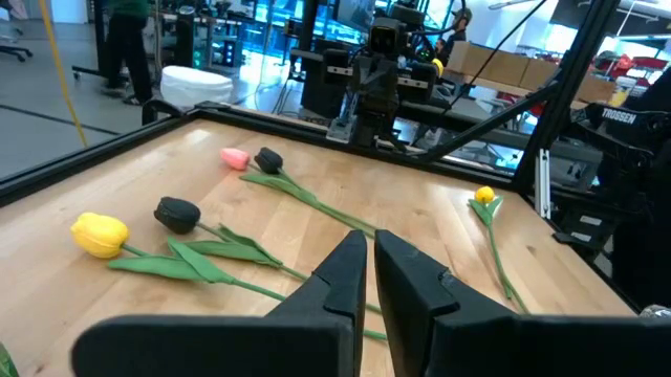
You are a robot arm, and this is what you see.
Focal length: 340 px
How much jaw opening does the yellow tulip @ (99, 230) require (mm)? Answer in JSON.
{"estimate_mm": 43}
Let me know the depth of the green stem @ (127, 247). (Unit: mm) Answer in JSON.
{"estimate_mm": 323}
